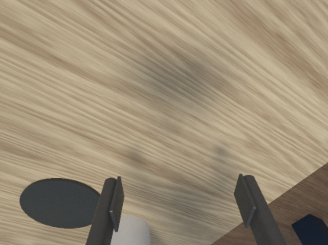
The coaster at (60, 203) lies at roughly 0.24 meters from the camera.
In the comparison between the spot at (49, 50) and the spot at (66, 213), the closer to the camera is the spot at (49, 50).
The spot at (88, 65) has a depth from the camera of 0.15 meters.
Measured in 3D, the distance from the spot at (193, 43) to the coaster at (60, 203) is 0.23 meters.
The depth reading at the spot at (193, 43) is 0.14 meters.
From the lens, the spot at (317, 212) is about 1.73 meters away.
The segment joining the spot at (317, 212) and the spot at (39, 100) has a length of 2.27 meters.
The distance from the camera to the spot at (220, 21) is 0.14 meters.
